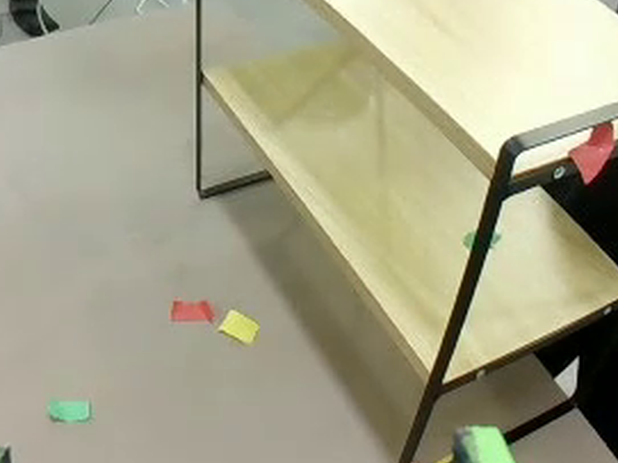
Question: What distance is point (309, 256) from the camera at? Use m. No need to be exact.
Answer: Around 0.81 m.

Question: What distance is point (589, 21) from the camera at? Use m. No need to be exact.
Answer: Around 0.54 m.

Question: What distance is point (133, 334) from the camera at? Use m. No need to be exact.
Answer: Around 0.74 m.

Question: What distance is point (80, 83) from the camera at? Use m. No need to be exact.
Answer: Around 1.01 m.

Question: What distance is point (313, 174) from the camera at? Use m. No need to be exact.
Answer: Around 0.66 m.

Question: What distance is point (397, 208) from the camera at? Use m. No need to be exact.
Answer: Around 0.63 m.

